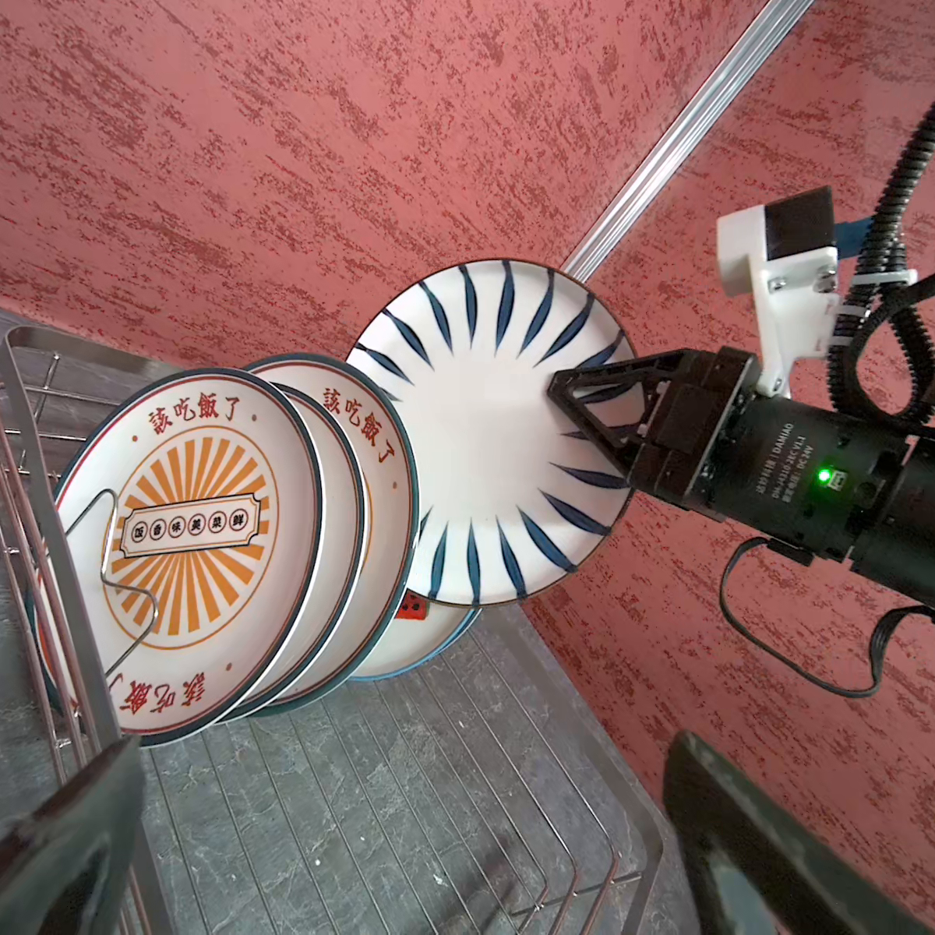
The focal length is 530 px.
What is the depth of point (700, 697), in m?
0.667
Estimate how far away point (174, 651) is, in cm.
25.7
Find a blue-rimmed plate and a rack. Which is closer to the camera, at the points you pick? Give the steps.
Blue-rimmed plate: pixel (464, 348), depth ≈ 33.8 cm
Rack: pixel (433, 803), depth ≈ 39.1 cm
Comparison: 33.8 < 39.1
Answer: blue-rimmed plate
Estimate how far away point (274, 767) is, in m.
0.330
